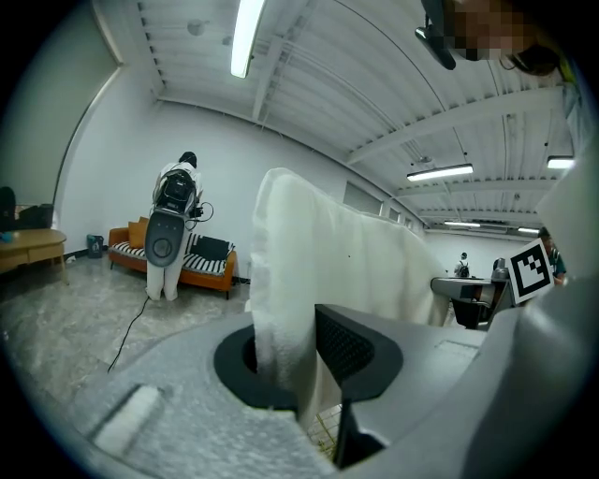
Question: Where along the depth axis is the spot at column 231, row 203, counting from the camera? (in cm)
Answer: 201

Question: Where along the depth axis is the spot at column 254, row 119, counting from the camera? (in cm)
Answer: 180

Question: Where along the depth axis is the spot at column 342, row 147, counting from the camera? (in cm)
Answer: 239

Question: Where along the depth axis is the spot at column 218, row 179, counting from the camera? (in cm)
Answer: 188

Question: Where along the depth axis is the spot at column 247, row 114, counting from the camera? (in cm)
Answer: 175

Question: Where along the depth axis is the spot at column 276, row 160, counting from the camera? (in cm)
Answer: 221

Question: Depth estimate for the spot at column 376, row 155, please. (in cm)
Answer: 229

